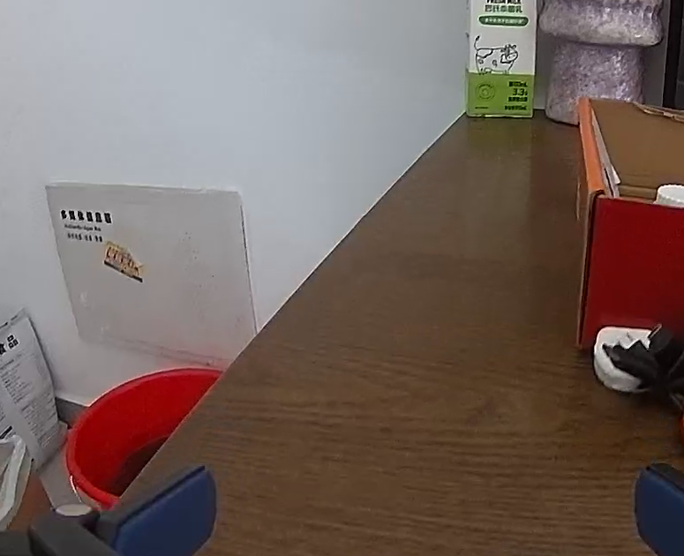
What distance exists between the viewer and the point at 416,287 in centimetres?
33.9

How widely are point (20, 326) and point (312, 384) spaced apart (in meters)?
1.241

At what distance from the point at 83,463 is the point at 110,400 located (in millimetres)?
127

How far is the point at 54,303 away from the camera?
4.155 ft

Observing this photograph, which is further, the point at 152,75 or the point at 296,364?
the point at 152,75

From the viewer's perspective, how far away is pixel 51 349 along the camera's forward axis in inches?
52.64

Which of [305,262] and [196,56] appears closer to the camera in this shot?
[196,56]

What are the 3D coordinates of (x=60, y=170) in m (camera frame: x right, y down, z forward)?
(-0.511, -0.194, 1.107)

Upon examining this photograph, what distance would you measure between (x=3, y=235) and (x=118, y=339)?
342 millimetres

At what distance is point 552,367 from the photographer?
267 mm

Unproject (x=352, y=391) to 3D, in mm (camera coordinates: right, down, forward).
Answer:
(4, 45, 261)

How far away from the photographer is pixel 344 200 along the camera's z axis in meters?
0.925

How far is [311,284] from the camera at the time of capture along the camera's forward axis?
35.1cm

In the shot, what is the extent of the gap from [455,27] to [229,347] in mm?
647

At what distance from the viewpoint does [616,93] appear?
2.065 ft

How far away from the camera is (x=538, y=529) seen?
7.37 inches

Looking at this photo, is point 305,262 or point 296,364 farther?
point 305,262

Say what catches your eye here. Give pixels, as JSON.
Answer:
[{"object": "white plug", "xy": [614, 365]}]
